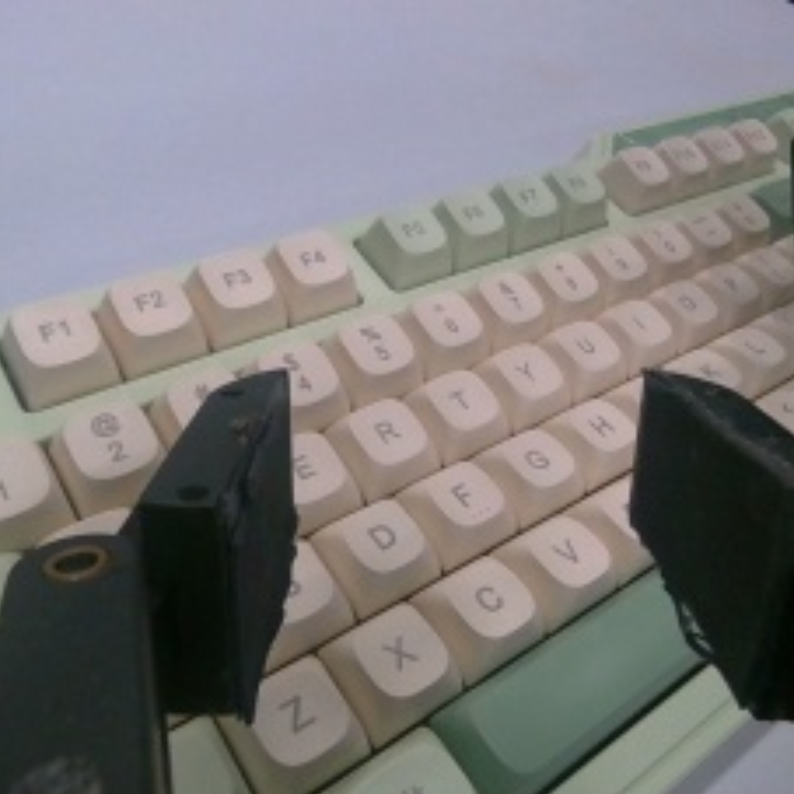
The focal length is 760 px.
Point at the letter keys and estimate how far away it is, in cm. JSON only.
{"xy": [459, 410], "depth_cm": 15.5}
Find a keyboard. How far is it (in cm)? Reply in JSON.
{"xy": [225, 292], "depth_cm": 15.7}
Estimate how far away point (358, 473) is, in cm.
14.4
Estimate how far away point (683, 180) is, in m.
0.23
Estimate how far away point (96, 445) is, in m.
0.13
